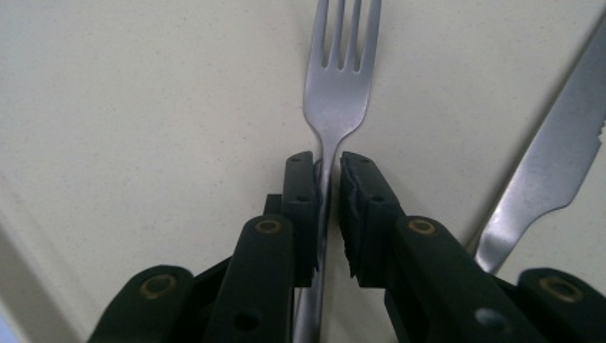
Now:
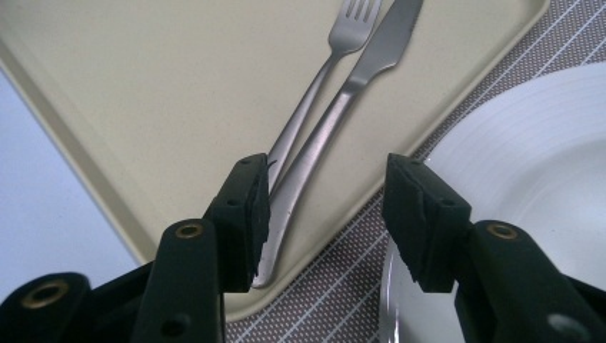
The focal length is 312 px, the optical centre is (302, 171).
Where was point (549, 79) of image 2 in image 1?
out of view
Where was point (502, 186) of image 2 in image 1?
out of view
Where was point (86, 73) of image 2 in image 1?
[32, 134]
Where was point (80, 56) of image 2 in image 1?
[17, 95]
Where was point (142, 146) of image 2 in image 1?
hidden
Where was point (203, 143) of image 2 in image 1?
hidden
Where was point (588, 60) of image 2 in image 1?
out of view
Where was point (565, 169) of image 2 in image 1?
out of view
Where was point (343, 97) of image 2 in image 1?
hidden
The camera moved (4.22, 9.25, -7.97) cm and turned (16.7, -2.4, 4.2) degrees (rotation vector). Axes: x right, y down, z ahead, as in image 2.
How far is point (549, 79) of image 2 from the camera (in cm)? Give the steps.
In image 1: out of view, so can't triangulate
Depth by eye: about 12.5 cm
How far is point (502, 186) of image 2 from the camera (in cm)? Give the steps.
In image 1: out of view, so can't triangulate
Depth by eye: about 11.8 cm
